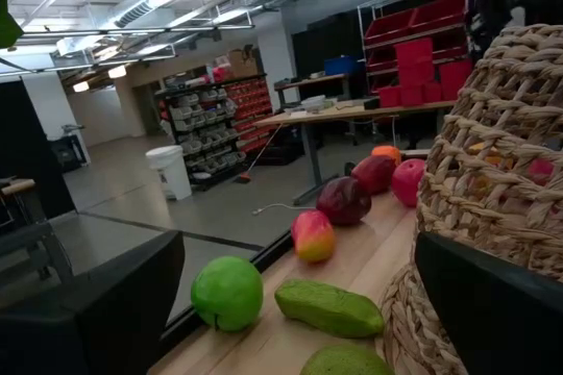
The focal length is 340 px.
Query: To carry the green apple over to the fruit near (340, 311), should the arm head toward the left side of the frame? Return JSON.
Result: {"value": "no"}
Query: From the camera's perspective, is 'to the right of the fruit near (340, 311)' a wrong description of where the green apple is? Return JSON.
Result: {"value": "yes"}
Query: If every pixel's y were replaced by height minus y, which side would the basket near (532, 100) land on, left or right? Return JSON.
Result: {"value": "right"}
